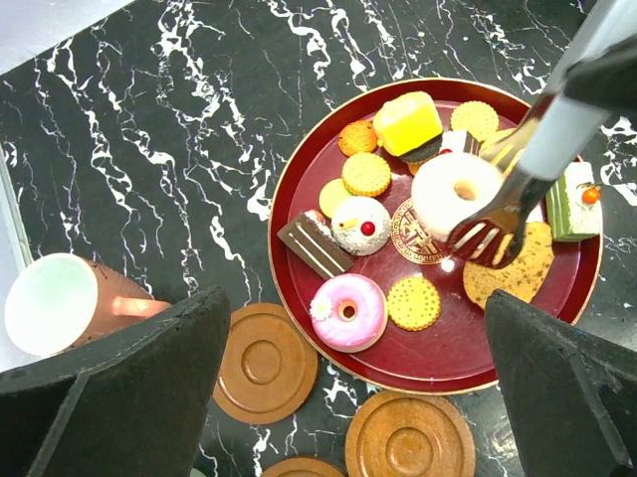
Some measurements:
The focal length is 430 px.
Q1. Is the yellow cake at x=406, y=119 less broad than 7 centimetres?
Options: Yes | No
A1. Yes

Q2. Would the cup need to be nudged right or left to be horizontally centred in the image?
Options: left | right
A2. right

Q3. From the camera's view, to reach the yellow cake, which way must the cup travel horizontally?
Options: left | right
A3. right

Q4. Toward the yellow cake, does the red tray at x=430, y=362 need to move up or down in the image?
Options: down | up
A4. up

